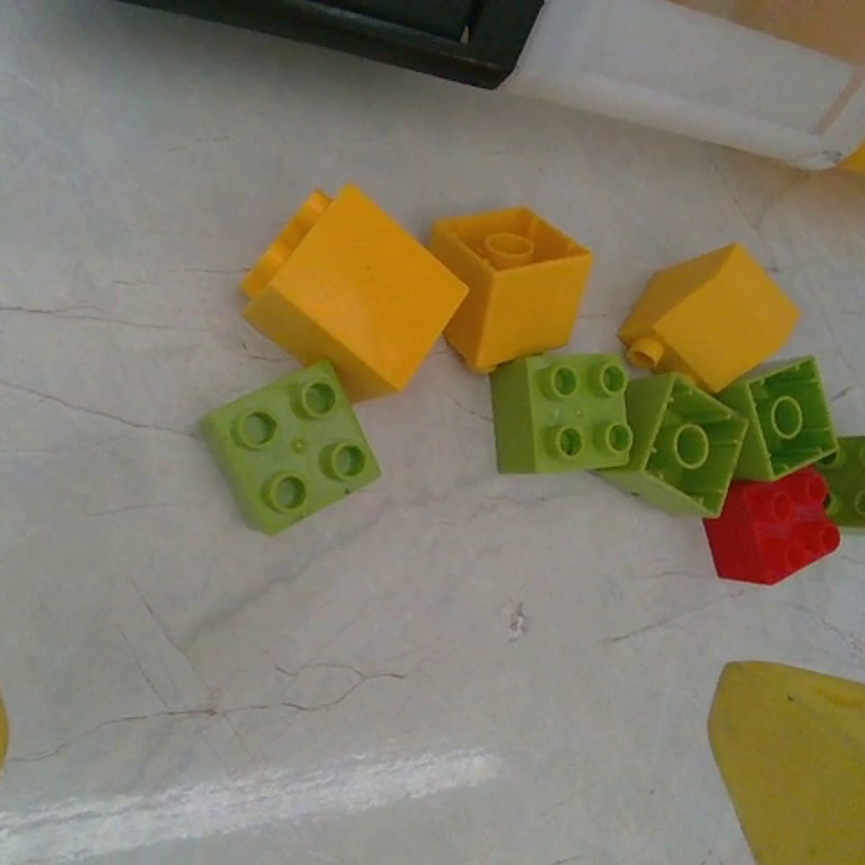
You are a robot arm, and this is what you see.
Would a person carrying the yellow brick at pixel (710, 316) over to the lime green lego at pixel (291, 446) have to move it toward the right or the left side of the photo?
Left
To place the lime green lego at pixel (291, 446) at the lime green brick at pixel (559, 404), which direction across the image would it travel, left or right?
Right
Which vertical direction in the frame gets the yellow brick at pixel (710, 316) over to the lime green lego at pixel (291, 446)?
Down
